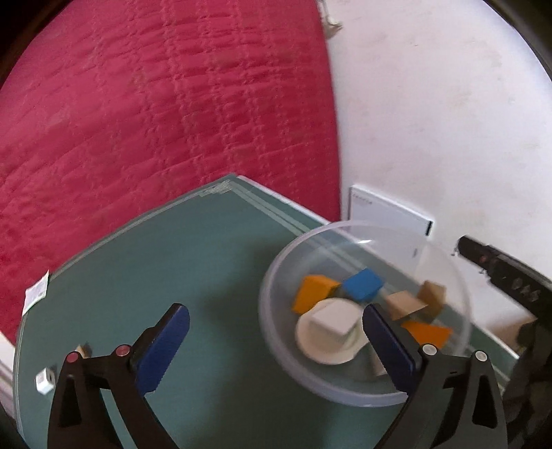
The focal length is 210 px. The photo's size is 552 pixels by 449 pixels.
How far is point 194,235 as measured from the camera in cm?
36.4

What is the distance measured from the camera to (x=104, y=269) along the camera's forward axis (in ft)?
1.047

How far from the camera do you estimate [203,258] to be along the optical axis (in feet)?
1.020

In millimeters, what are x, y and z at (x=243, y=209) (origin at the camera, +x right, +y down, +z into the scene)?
(-68, -65, 409)

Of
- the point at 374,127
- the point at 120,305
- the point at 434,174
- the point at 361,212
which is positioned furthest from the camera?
the point at 361,212

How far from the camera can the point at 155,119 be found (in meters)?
0.415

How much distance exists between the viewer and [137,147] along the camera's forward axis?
421 millimetres

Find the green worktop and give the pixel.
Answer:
[172, 269]

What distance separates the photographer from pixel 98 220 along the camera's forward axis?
42.5 centimetres

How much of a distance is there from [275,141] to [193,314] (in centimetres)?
59.7

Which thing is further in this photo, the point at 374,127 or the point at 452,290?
the point at 374,127

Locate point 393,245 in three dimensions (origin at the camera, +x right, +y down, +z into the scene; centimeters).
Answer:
(15.7, 0.4, 25.9)

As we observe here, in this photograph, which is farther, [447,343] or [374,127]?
[374,127]

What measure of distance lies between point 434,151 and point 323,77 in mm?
489

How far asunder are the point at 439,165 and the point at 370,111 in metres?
0.319

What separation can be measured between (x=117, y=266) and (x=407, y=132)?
0.894 metres

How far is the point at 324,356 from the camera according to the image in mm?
155

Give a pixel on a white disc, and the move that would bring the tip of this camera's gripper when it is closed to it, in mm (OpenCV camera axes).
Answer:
(324, 355), offset (39, 59, 25)

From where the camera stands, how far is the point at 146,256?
333 mm
